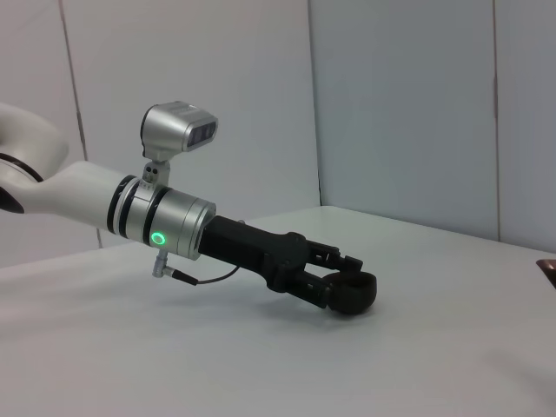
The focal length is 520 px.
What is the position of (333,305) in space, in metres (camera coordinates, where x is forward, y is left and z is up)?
(0.474, -0.044, -0.086)

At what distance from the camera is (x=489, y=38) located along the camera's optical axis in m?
0.629

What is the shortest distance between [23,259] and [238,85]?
16.64 inches

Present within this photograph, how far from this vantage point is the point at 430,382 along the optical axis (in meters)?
0.355

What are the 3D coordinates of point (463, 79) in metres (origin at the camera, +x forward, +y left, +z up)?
(0.673, -0.228, 0.166)

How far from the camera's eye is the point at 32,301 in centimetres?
59.1

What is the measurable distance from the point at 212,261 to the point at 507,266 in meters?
0.354

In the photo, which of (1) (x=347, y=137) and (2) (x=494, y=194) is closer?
(2) (x=494, y=194)

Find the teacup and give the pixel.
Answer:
(355, 296)

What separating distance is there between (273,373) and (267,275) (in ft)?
0.321

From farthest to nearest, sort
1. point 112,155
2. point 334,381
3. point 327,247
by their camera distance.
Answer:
point 112,155, point 327,247, point 334,381

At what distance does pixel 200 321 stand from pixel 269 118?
1.640 feet

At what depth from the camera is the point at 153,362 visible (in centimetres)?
41.9

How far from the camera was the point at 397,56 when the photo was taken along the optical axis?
763 mm

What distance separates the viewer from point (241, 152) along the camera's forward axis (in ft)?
2.942

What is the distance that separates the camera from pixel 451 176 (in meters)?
0.722

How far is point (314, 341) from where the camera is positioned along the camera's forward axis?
43.0 centimetres

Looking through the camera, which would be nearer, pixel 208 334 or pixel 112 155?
pixel 208 334
